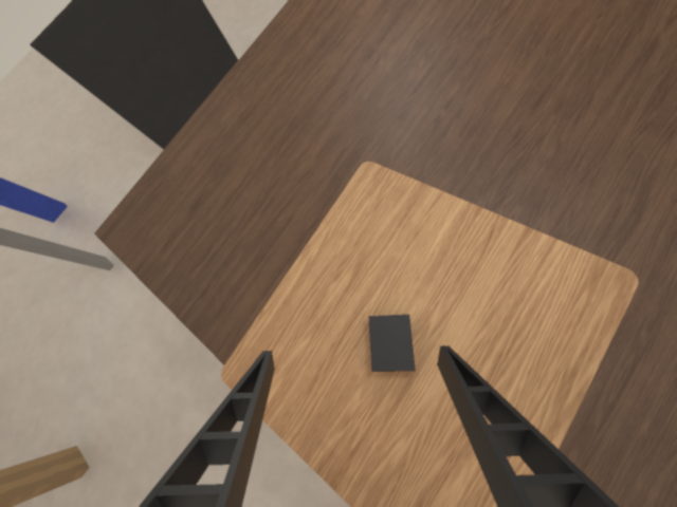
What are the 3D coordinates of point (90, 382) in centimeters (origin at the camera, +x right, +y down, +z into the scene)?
(-130.8, 68.3, 143.9)

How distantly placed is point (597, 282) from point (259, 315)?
497mm

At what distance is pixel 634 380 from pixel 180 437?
1.566m

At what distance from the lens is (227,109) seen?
64.1 centimetres

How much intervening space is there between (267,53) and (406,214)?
1.822ft

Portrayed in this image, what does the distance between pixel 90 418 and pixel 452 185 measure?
195.6 cm

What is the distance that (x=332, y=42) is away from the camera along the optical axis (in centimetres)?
62.4

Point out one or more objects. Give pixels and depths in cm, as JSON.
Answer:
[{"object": "box", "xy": [391, 343], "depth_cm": 38.0}]

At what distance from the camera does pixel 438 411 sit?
0.365 meters

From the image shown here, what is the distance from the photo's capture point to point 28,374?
5.099 feet

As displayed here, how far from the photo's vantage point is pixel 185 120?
160.1 cm

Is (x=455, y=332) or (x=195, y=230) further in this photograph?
(x=195, y=230)

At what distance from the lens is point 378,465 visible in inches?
14.30

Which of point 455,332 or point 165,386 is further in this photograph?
point 165,386

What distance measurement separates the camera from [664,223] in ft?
1.207

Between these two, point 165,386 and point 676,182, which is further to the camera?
point 165,386

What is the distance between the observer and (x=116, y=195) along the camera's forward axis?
5.982ft

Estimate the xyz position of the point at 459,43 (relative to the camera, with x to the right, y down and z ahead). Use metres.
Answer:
(0.239, -0.414, 0.538)
